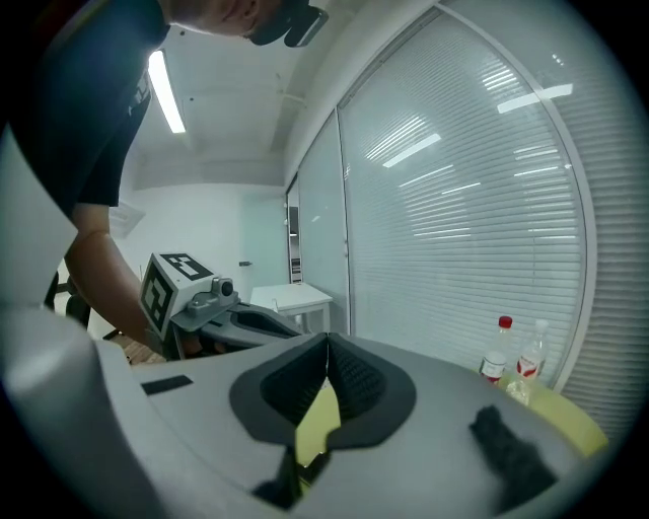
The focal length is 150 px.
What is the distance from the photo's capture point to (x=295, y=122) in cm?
208.2

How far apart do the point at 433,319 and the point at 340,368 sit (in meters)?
0.65

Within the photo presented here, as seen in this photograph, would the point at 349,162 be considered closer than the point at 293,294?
Yes

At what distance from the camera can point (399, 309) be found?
701mm

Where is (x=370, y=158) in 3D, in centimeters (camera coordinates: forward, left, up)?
(78.7, -26.1, 59.3)

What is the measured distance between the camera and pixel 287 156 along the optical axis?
253.4cm

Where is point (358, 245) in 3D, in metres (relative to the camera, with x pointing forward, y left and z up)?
(0.963, -0.206, 0.087)

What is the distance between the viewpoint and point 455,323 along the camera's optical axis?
446mm

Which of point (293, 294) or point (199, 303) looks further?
point (293, 294)

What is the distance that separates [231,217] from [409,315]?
2.95 meters

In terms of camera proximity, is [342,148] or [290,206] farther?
[290,206]

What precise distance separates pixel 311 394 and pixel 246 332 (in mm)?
86

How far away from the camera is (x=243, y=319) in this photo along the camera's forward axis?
16.5 cm

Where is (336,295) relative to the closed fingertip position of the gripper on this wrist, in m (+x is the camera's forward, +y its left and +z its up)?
(1.116, -0.088, -0.241)

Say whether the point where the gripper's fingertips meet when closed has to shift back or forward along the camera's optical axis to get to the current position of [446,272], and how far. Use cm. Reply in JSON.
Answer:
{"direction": "forward", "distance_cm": 38.1}

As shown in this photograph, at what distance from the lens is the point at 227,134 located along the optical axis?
2.07 meters

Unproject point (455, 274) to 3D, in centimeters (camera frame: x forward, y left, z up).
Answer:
(45.5, -46.8, -5.4)

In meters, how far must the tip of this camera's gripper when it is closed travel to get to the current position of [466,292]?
0.59

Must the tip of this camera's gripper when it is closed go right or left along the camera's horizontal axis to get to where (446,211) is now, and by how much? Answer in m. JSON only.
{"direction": "right", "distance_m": 0.453}

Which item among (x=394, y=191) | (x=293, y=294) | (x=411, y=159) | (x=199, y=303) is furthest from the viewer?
(x=293, y=294)

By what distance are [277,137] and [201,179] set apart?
1.68 metres

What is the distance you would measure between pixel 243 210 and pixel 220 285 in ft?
9.57

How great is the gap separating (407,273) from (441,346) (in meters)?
0.35

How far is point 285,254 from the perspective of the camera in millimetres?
2893

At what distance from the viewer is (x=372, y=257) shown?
85.5 cm

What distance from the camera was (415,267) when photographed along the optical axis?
0.61m

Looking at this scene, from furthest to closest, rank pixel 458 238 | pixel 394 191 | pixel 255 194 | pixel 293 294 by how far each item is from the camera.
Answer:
pixel 255 194 → pixel 293 294 → pixel 394 191 → pixel 458 238
